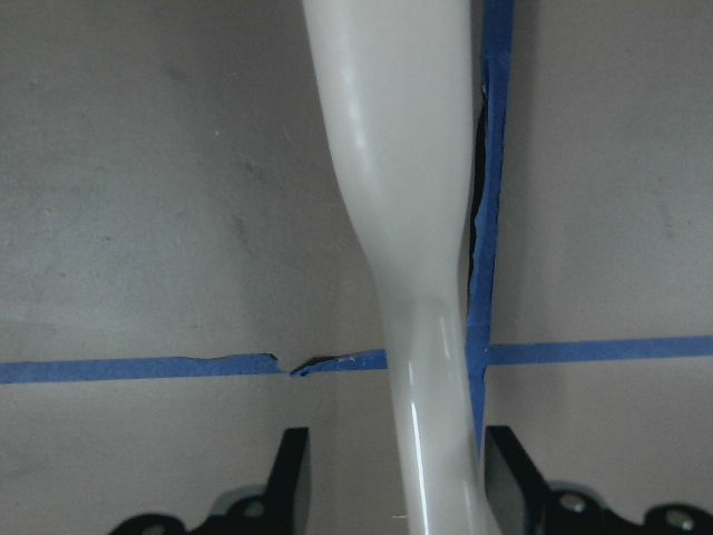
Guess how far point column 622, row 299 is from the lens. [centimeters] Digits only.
20.9

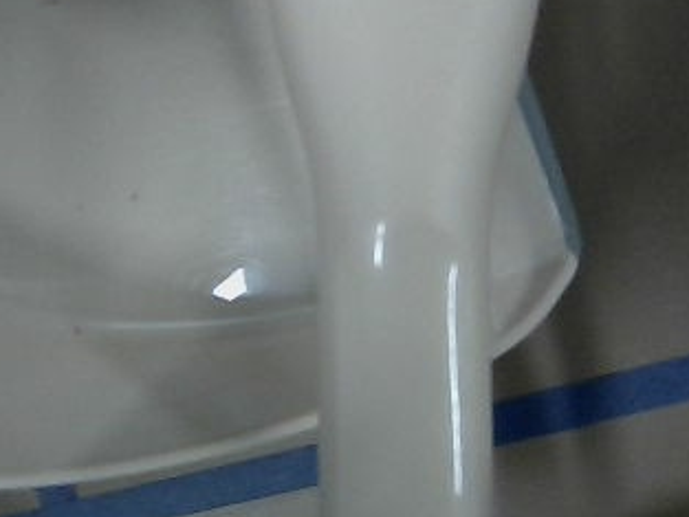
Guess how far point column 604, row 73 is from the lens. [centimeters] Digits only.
19.7

